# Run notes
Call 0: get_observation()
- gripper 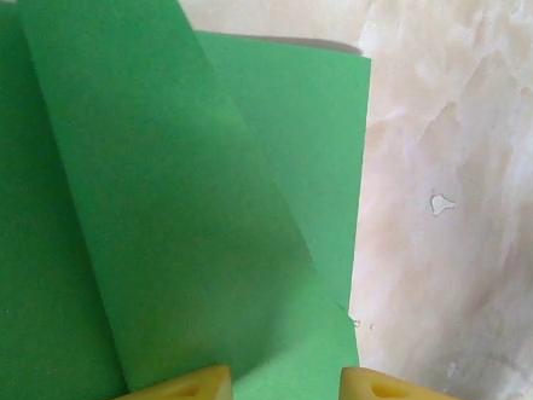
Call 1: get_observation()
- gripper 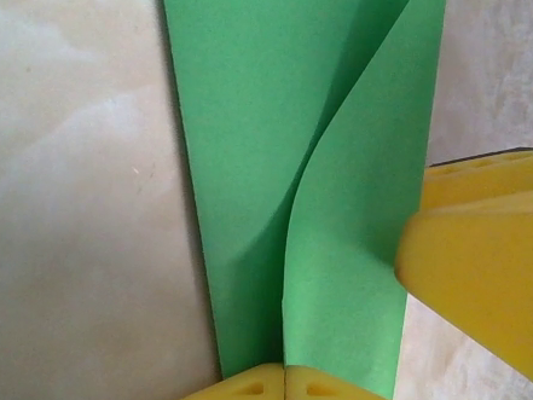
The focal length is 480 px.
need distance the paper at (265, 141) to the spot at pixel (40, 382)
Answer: Around 54 mm.
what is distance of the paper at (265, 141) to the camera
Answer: I'd say 90 mm.
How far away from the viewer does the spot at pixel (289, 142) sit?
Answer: The camera is 94 mm from the spot at pixel (289, 142).
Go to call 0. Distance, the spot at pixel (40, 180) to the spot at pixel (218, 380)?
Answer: It comes to 45 mm.
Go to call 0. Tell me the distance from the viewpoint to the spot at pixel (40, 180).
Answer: 64 mm.
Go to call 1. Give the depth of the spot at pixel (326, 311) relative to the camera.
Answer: It's 100 mm away.
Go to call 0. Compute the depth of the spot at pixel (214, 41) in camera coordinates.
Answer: 79 mm from the camera.
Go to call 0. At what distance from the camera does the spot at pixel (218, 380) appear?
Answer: Depth: 83 mm.
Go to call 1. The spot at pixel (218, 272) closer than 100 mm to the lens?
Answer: yes
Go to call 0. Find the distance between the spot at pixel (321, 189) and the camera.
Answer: 103 mm or so.
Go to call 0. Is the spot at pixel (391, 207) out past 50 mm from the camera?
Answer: yes
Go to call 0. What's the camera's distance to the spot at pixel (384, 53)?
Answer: Estimated at 113 mm.
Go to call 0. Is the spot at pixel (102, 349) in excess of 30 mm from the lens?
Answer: yes
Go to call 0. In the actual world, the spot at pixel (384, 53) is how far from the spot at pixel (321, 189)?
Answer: Best guess: 38 mm.
